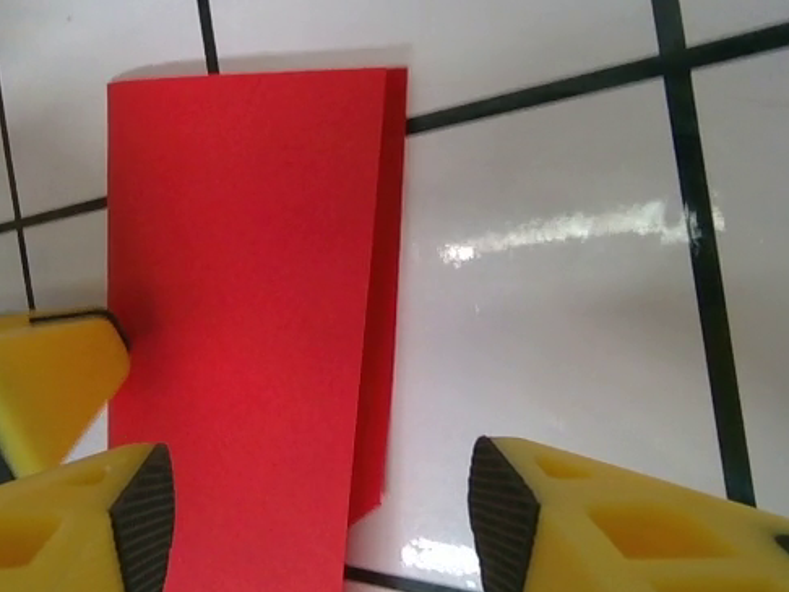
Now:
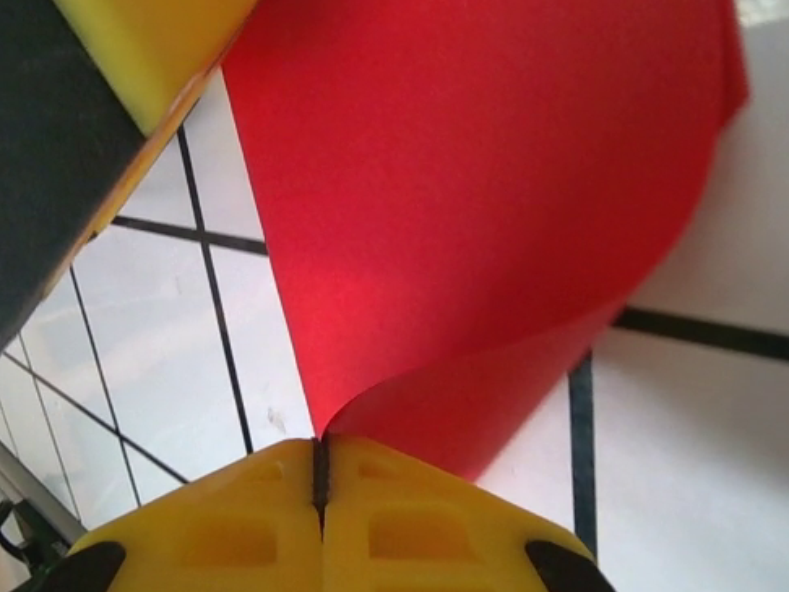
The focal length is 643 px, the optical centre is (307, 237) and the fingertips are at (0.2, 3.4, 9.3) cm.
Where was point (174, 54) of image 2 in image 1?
[58, 435]
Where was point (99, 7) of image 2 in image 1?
[7, 427]
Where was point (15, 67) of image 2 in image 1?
out of view
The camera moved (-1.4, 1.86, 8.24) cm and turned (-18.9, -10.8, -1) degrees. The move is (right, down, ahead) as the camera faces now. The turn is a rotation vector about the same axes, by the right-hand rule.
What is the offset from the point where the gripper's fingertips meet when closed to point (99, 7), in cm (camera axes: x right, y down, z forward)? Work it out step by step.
In image 1: (7, 427)
Lens distortion: small
Corrected for the turn = (7, 427) rotated by (18.9, 10.8, 1) degrees = (152, 200)
Shift in y = 200 - 7 = 193 px
Pixels from centre = 200 - 237 = -37 px
Depth = (focal length × move down - pixels from centre × move ahead) / shift = (643 × 1.86 - (-37) × 8.24) / 193 = (1195.98 - (-304.88)) / 193 = 1500.86 / 193 = 7.8 cm
Right of the camera = (x - centre x) × depth / focal length = (99 - 307) × 7.8 / 643 = -2.5 cm
Down from the camera = (y - centre y) × depth / focal length = (7 - 237) × 7.8 / 643 = -2.8 cm
Offset = (right, down, depth) - fingertips = (-2.5, -2.8, 7.8) - (0.2, 3.4, 9.3) = (-2.7, -6.2, -1.5) cm
Between the fingers? no
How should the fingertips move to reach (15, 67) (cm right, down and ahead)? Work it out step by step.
In image 1: out of view, so can't triangulate
Depth by eye ≈ 7.4 cm
Right of the camera = (x - centre x) × depth / focal length = (15 - 307) × 7.4 / 643 = -3.4 cm
Down from the camera = (y - centre y) × depth / focal length = (67 - 237) × 7.4 / 643 = -2.0 cm
Offset = (right, down, depth) - fingertips = (-3.4, -2.0, 7.4) - (0.2, 3.4, 9.3) = (-3.6, -5.4, -1.9) cm
Between the fingers? no
